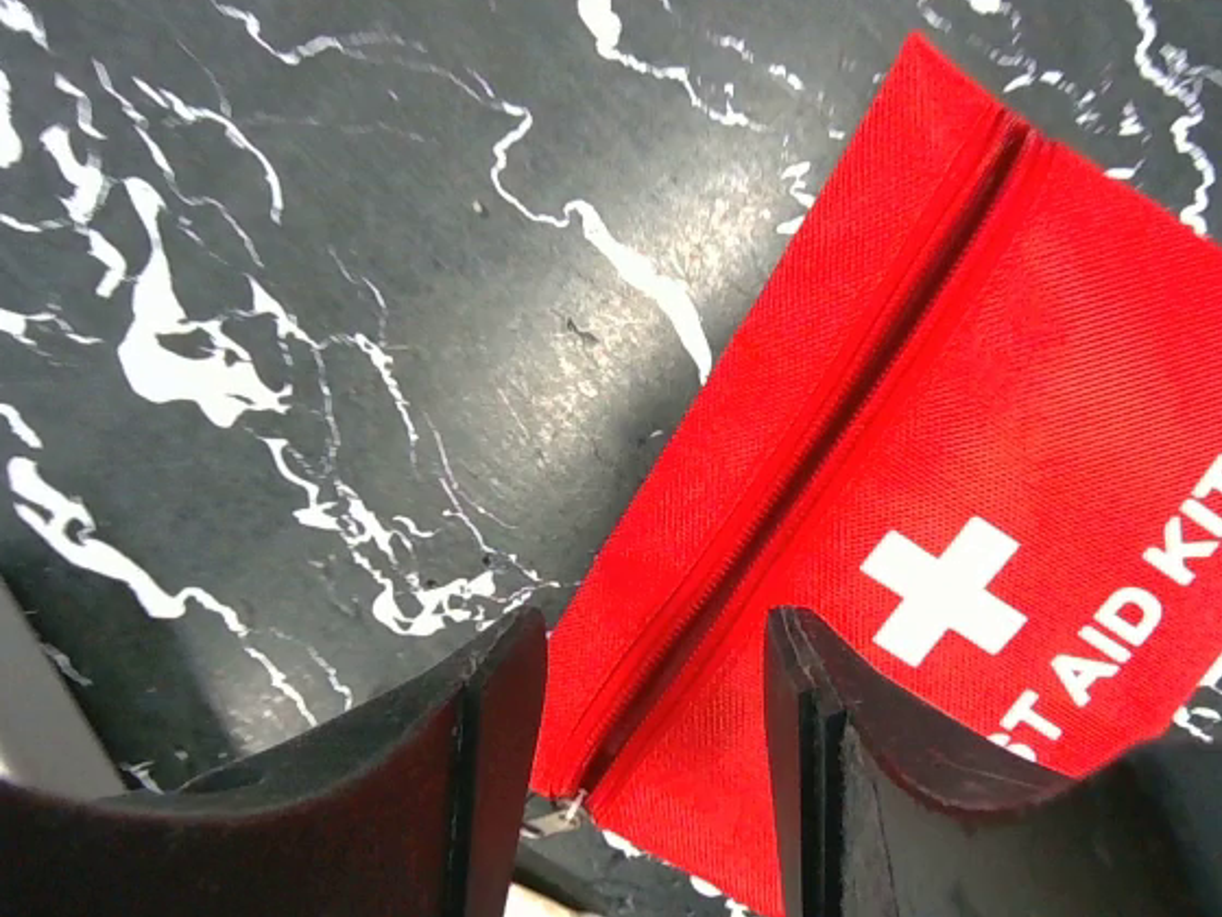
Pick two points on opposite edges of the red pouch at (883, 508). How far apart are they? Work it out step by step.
Actual size ≈ 12.8 cm
Edge pixels: (699, 397), (1191, 694)
Size in the image = √((1191 - 699)² + (694 - 397)²) = 575 px
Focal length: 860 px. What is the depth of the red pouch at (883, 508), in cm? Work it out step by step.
Depth = focal length · actual size / size in the image = 860 · 12.8 / 575 = 19.1 cm
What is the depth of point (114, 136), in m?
0.190
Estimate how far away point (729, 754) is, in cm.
20.1
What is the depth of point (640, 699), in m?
0.199
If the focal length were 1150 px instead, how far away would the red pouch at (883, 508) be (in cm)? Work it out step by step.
Depth = focal length · actual size / size in the image = 1150 · 12.8 / 575 = 25.6 cm
